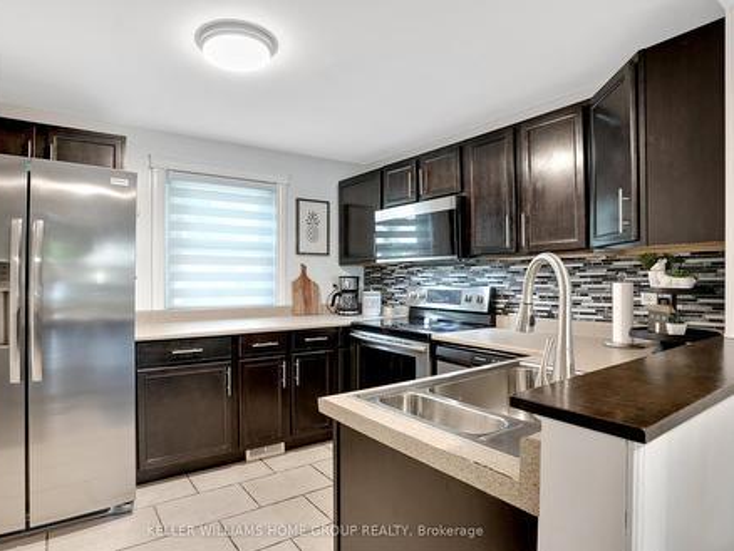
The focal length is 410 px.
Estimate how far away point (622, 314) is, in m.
2.01
